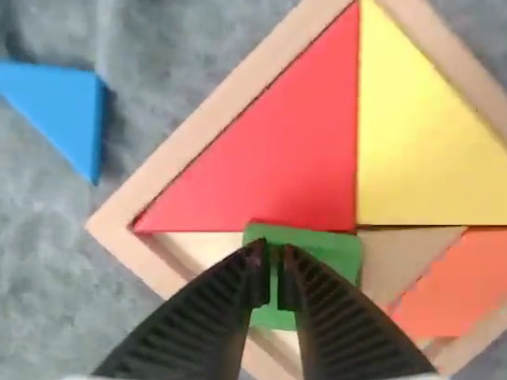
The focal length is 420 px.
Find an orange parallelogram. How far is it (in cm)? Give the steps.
Location: (474, 275)
Edge pixels: (453, 245), (505, 301)
Span in pixels = √((505 - 453)² + (301 - 245)²) = 76 px
Real span ≈ 2.6 cm
Distance = focal length × real span / span in pixels = 420 × 2.6 / 76 = 14.4 cm
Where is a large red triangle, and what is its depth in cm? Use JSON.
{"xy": [279, 159], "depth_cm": 12.6}
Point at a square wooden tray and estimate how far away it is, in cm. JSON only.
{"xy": [218, 113], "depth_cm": 12.5}
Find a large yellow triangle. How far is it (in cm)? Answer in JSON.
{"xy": [428, 149], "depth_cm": 12.6}
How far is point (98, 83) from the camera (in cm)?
12.5
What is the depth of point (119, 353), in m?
0.082
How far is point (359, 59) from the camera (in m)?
0.122
